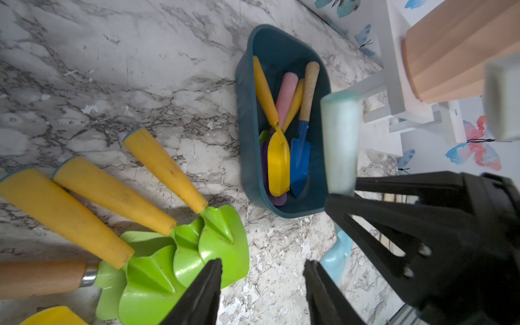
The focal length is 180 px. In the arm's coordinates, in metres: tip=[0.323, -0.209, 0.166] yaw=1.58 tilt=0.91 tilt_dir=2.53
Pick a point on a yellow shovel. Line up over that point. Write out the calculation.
Yellow shovel: pixel (279, 153)
Going straight down, the gripper lands at: (191, 239)
Error right in the picture ≈ 0.106 m
Error up in the picture ≈ 0.101 m
Picture right, in the arm's axes = (cos(yaw), sin(yaw)) = (cos(1.58), sin(1.58)) = (-0.009, 1.000)
Picture up, in the arm's axes = (-sin(yaw), cos(yaw)) = (-1.000, -0.009)
Move = error right × picture right + error up × picture up = 0.106 × (-0.009, 1.000) + 0.101 × (-1.000, -0.009) = (-0.102, 0.105) m
Goal = tip + move = (0.323, -0.209) + (-0.102, 0.105) = (0.221, -0.104) m
Distance to move = √((-0.102)² + 0.105²) = 0.146 m
Lined up before the move (within 0.02 m)? 0.146 ≥ 0.02, so no
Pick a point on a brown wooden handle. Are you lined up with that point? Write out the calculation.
Brown wooden handle: pixel (55, 280)
Going straight down, the gripper lands at: (191, 239)
Error right in the picture ≈ -0.098 m
Error up in the picture ≈ -0.020 m
Picture right, in the arm's axes = (cos(yaw), sin(yaw)) = (cos(1.58), sin(1.58)) = (-0.009, 1.000)
Picture up, in the arm's axes = (-sin(yaw), cos(yaw)) = (-1.000, -0.009)
Move = error right × picture right + error up × picture up = -0.098 × (-0.009, 1.000) + (-0.020) × (-1.000, -0.009) = (0.021, -0.098) m
Goal = tip + move = (0.323, -0.209) + (0.021, -0.098) = (0.344, -0.307) m
Distance to move = √(0.021² + (-0.098)²) = 0.100 m
Lined up (within 0.02 m)? 0.100 ≥ 0.02, so no
